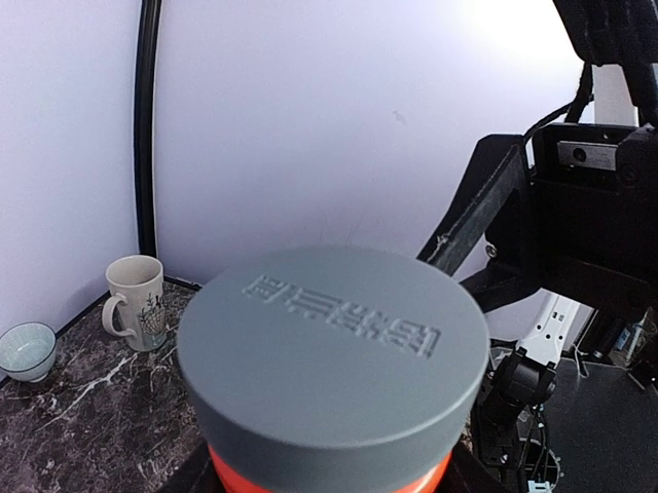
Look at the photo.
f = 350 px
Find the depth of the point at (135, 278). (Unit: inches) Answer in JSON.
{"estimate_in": 20.2}

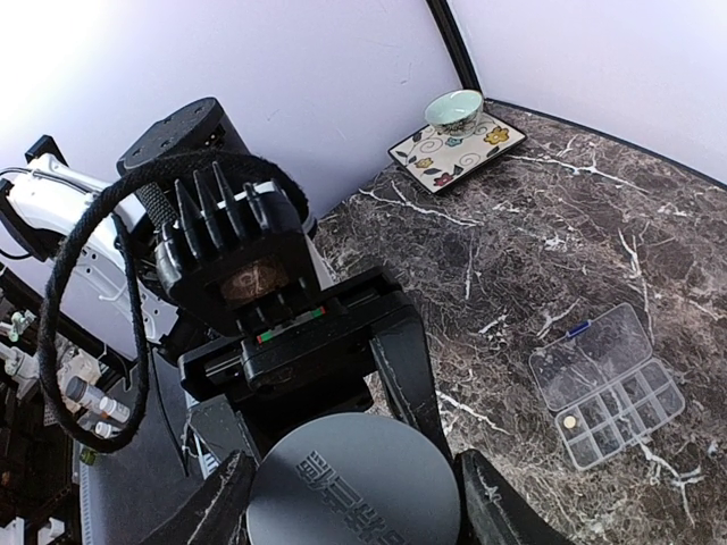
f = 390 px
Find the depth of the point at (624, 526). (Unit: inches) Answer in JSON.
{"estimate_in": 9.4}

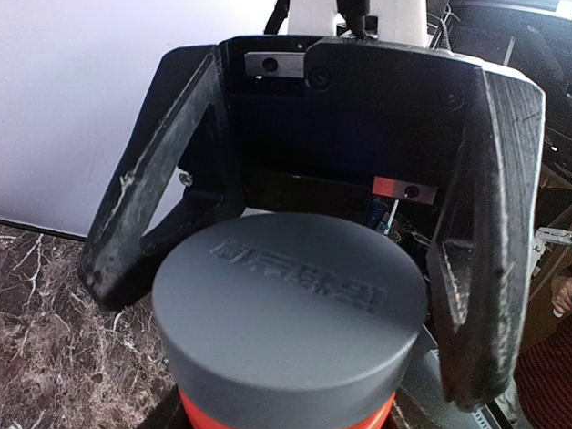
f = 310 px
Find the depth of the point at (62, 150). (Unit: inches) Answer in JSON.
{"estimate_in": 19.3}

